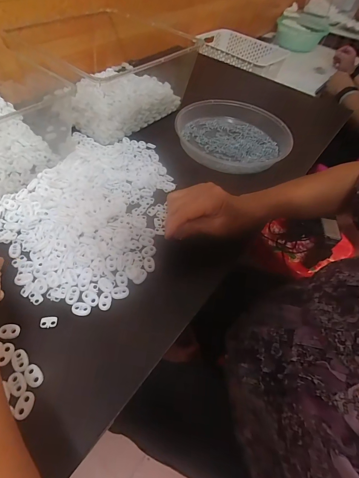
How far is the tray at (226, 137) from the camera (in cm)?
56.6
